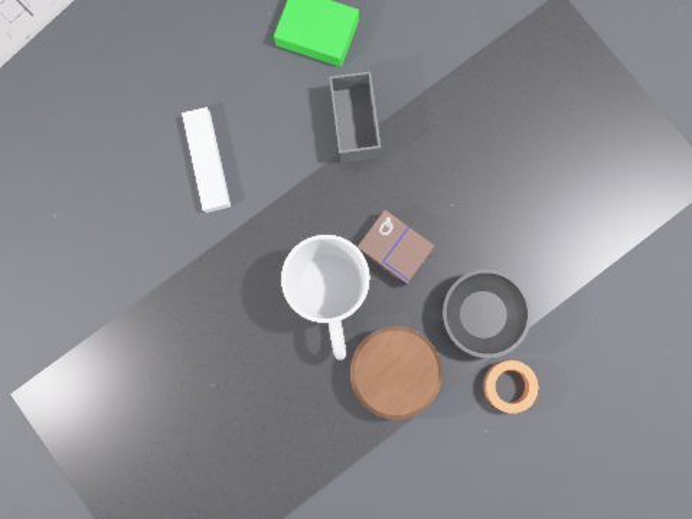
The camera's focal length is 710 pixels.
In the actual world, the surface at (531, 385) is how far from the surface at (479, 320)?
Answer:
about 8 cm
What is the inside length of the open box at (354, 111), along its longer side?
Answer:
about 7 cm
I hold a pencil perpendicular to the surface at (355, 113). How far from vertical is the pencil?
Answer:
about 0 degrees
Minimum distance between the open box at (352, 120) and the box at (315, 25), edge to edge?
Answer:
about 2 cm
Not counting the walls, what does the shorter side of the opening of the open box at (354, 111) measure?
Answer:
about 4 cm
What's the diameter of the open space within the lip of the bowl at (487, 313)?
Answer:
about 8 cm
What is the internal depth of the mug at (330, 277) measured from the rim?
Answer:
about 6 cm
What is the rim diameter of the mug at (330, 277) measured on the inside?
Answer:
about 7 cm
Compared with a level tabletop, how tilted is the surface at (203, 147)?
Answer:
about 0 degrees
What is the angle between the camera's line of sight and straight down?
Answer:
about 8 degrees
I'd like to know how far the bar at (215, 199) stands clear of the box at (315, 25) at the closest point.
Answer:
about 10 cm
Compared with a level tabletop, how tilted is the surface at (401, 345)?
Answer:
about 0 degrees
